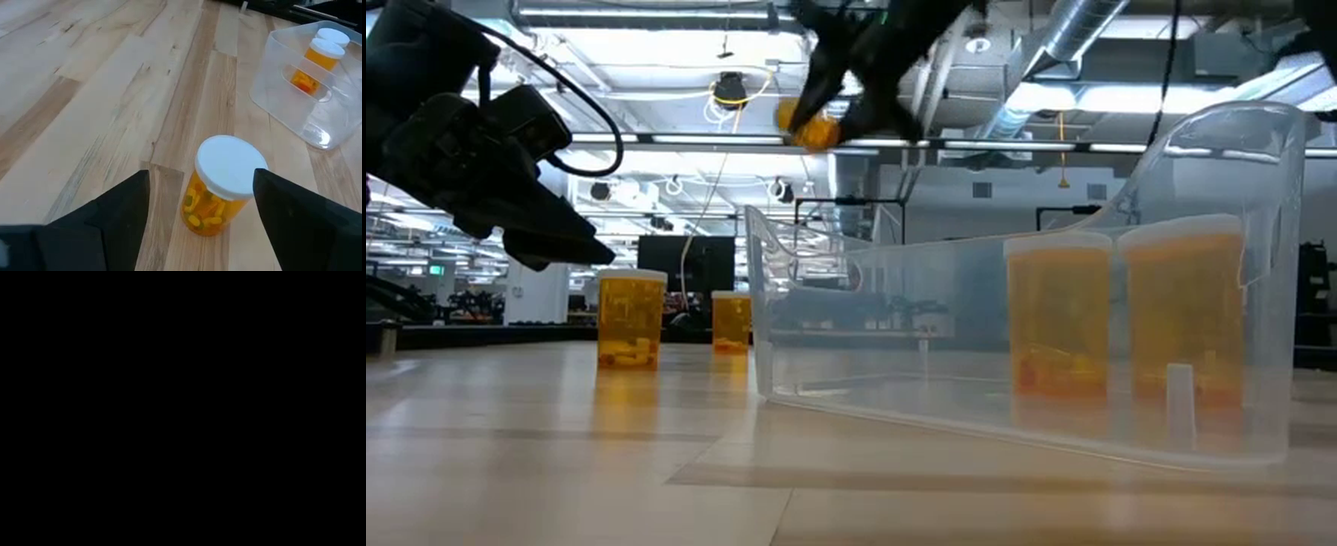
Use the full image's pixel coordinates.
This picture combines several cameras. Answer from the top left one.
The distance from the camera to the standing pill bottle at [220, 189] is 14.1 cm.
From the lens, the spot at pixel [314, 175] is about 25.6 cm away.
The spot at pixel [316, 134] has a depth from the camera of 28.1 cm.
Measured from the camera, the spot at pixel [333, 124] is 26.2 cm away.
The spot at pixel [209, 98] is at a depth of 31.2 cm.
Comparing the spot at pixel [77, 40] with the spot at pixel [27, 57], the nearer to the camera is the spot at pixel [27, 57].
